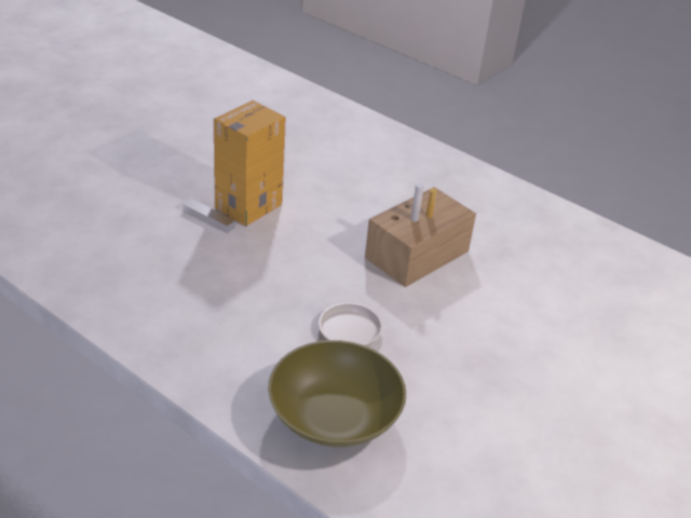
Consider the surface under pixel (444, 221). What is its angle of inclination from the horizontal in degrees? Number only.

0

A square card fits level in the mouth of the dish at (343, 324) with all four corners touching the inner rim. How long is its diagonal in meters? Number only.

0.065

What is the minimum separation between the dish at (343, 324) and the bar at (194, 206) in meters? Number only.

0.182

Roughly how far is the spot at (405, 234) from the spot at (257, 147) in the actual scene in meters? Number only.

0.199

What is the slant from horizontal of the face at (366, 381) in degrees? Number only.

39

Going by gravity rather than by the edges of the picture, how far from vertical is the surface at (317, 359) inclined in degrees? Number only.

37

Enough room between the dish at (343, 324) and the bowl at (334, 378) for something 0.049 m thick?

no

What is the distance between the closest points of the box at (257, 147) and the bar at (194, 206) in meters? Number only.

0.009

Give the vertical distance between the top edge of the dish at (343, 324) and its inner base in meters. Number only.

0.008

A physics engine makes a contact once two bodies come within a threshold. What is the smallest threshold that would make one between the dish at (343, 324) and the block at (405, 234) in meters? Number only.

0.066

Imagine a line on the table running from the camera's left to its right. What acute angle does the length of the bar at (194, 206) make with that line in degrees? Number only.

35

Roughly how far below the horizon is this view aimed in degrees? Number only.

39

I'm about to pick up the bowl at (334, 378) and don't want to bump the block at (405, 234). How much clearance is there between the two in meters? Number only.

0.144

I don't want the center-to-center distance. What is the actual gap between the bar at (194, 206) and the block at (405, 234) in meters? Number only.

0.162

